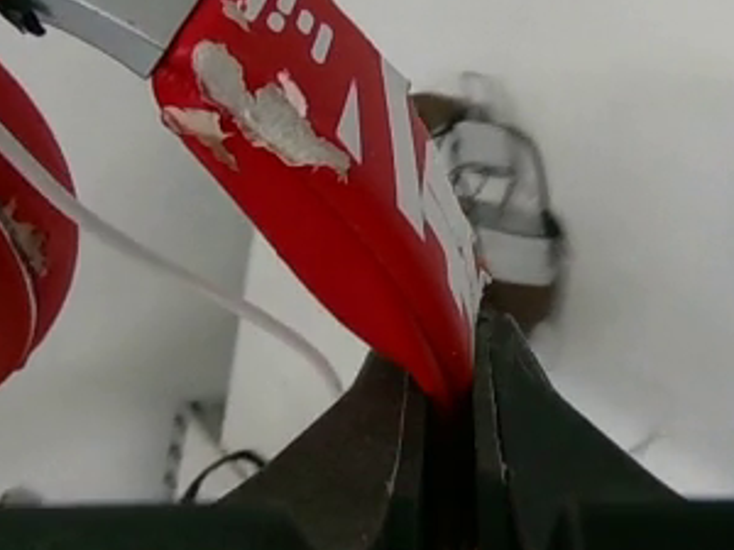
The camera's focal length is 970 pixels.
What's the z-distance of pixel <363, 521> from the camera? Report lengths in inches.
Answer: 2.9 in
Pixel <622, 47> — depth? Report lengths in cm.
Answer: 46.6 cm
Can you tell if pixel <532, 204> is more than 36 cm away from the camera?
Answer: Yes
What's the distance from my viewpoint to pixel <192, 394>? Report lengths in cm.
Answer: 98.4 cm
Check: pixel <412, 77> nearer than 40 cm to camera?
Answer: No
